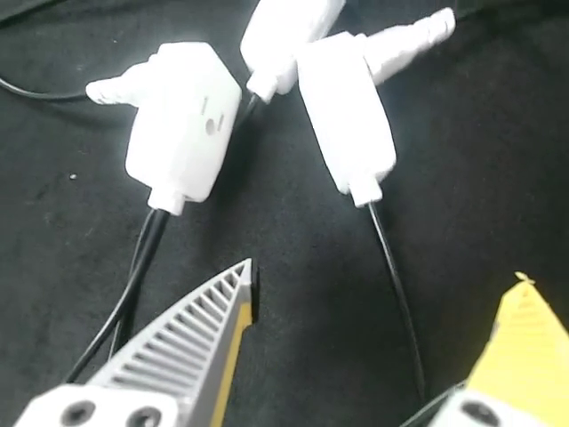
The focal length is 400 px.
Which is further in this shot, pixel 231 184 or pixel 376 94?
pixel 231 184

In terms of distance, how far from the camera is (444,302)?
0.15 metres

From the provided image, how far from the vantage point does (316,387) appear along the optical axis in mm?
147

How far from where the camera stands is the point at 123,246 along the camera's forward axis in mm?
165

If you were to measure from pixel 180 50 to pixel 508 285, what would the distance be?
13.9 cm

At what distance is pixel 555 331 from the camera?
94 mm

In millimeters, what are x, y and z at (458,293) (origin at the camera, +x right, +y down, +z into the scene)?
(66, 30, 146)

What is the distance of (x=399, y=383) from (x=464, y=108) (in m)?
0.10

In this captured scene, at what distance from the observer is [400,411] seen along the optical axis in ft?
0.47

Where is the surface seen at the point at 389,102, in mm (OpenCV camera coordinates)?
(45, -42, 160)

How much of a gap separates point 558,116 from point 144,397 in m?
0.17

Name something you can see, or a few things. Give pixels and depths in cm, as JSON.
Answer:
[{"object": "holed socket", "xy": [182, 125], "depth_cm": 13.1}]

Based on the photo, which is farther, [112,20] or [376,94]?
[112,20]

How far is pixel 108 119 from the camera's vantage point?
175 millimetres

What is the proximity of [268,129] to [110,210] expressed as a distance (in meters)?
0.07

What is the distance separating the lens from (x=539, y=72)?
0.507 ft

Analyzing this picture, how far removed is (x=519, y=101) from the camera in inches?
6.06

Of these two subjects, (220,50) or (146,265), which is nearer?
(146,265)
